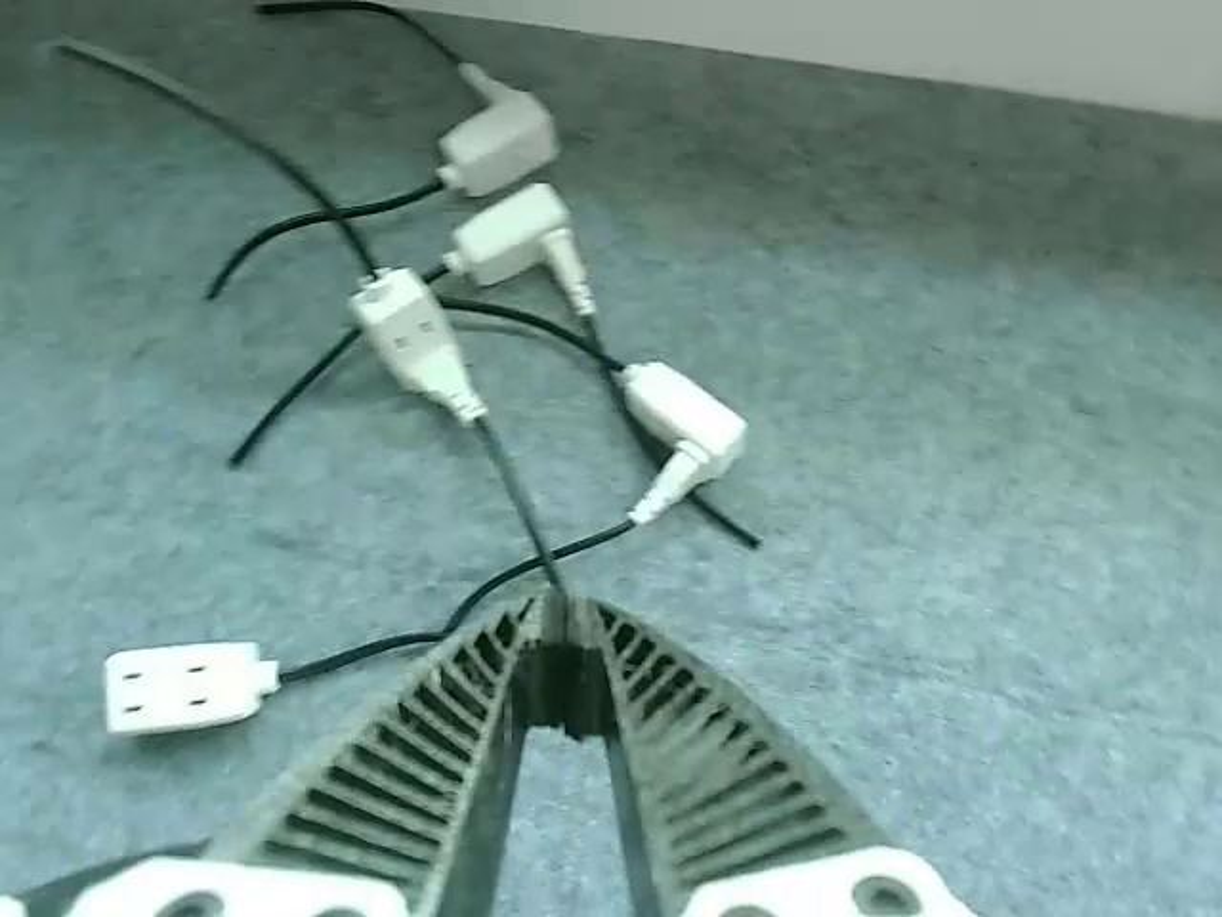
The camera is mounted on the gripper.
Question: Can I get the width of the white plug at pixel (x=167, y=688)? Report lengths in cm.
Answer: 2.9 cm

